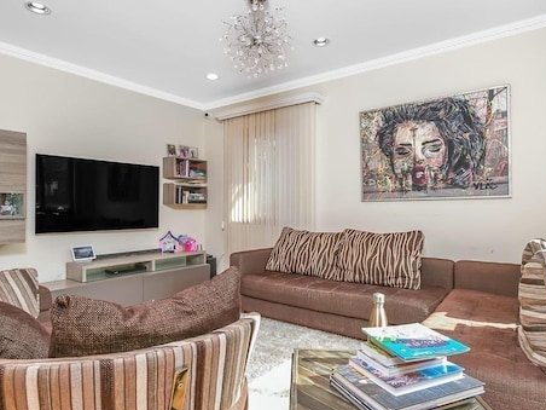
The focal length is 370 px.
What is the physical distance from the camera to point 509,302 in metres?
2.46

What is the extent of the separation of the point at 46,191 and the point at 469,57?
13.3 feet

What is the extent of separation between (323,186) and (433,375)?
3.14 m

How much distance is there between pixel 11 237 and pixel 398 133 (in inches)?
142

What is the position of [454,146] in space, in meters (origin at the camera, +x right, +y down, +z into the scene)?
(1.62, -0.52, 3.31)

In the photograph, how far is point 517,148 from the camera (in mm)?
3060

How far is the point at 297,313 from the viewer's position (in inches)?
126

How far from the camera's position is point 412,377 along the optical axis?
1109mm

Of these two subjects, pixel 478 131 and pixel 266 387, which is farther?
pixel 478 131

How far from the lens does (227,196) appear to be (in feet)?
16.3

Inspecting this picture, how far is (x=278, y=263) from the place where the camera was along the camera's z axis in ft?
12.4

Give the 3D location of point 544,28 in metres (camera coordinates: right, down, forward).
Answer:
(2.15, -1.40, 2.95)

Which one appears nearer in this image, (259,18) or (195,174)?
(259,18)

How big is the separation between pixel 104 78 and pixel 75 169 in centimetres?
110

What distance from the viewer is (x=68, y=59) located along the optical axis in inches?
143

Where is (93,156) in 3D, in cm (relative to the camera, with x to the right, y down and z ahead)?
(-193, -52, 395)

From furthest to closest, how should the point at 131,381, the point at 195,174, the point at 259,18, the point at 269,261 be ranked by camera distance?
the point at 195,174
the point at 269,261
the point at 259,18
the point at 131,381

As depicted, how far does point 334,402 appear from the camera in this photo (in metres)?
1.14

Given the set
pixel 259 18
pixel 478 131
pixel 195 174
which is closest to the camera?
pixel 259 18

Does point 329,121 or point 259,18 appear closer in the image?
point 259,18

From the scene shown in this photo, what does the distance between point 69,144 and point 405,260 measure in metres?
3.42

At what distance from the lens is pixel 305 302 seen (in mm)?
3103

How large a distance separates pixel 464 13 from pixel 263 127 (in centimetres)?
237
